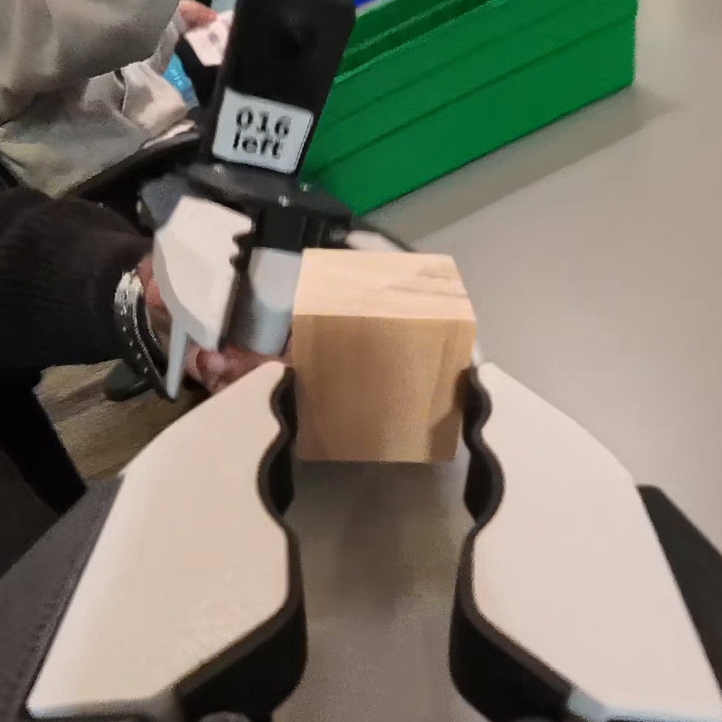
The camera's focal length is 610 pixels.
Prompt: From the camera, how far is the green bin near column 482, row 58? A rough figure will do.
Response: The green bin near column 482, row 58 sits about 0.46m away.

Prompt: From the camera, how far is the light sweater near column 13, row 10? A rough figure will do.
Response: The light sweater near column 13, row 10 sits about 0.85m away.

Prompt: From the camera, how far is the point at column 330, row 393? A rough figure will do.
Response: The point at column 330, row 393 sits about 0.14m away.

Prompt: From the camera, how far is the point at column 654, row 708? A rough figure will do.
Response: The point at column 654, row 708 sits about 0.06m away.

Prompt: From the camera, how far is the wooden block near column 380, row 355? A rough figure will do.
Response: The wooden block near column 380, row 355 sits about 0.13m away.

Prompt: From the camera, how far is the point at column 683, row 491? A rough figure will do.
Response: The point at column 683, row 491 sits about 0.22m away.

